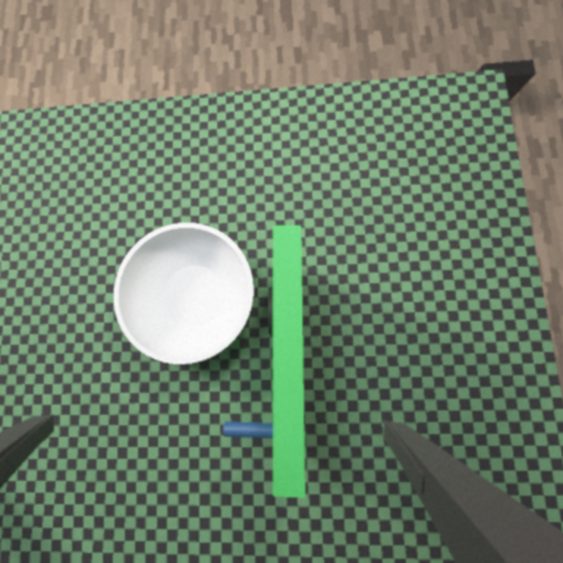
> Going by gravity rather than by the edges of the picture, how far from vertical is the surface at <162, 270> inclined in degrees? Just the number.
58
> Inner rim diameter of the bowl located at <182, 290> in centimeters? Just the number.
15.1
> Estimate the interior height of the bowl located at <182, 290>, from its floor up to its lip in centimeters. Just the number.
4.8
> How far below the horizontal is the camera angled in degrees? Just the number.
81
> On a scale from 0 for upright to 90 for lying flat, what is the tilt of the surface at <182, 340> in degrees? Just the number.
53
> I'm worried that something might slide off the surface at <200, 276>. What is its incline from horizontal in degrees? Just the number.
0
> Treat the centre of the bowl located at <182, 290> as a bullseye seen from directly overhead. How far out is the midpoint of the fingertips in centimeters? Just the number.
11.8
